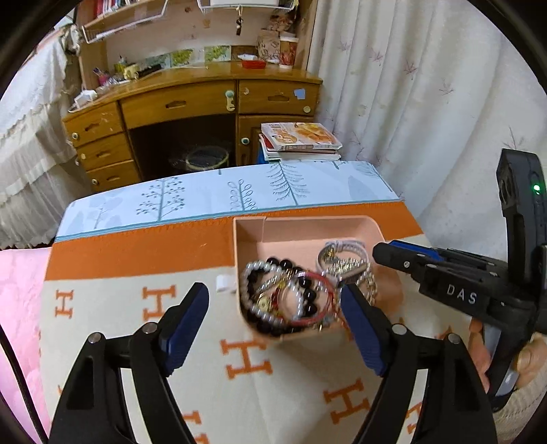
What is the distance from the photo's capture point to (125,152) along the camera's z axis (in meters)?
0.74

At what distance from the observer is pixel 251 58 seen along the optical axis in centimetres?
83.8

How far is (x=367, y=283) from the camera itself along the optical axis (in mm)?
223

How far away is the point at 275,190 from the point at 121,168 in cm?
90.3

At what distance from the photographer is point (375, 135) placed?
54.0cm

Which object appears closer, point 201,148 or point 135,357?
point 135,357

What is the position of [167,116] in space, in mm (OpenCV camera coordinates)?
(-426, -466, 684)

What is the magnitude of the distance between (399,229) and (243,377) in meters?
0.31

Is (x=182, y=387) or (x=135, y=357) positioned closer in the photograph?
(x=135, y=357)

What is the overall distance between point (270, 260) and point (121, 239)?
8.61 inches

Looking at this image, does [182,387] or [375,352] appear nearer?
[375,352]

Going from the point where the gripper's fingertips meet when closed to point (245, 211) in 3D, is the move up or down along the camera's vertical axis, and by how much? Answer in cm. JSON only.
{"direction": "up", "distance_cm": 6.4}

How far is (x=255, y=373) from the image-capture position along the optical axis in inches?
6.86

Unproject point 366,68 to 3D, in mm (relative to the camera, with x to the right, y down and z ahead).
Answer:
(321, -555, 501)

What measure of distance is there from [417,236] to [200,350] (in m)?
0.36

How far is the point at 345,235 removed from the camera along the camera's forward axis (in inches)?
10.63

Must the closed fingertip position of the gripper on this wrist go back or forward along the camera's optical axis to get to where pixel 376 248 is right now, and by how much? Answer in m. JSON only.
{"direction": "forward", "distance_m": 0.036}

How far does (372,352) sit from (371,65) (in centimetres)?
78.1

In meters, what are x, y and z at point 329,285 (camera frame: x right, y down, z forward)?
(0.061, 0.057, 0.214)

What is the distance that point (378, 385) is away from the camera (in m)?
0.17

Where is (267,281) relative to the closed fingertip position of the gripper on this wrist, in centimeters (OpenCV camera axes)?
(-0.5, 2.0, 9.8)

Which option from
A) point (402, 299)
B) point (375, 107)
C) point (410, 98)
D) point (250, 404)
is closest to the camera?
point (250, 404)

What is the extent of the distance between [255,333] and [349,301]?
9.2cm

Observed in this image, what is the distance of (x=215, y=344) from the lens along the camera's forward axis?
188 millimetres

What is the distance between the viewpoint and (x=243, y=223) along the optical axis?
232mm

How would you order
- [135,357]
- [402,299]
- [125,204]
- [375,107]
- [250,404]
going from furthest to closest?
[375,107] > [125,204] > [402,299] > [250,404] > [135,357]

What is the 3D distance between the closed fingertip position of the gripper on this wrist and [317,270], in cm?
11.7
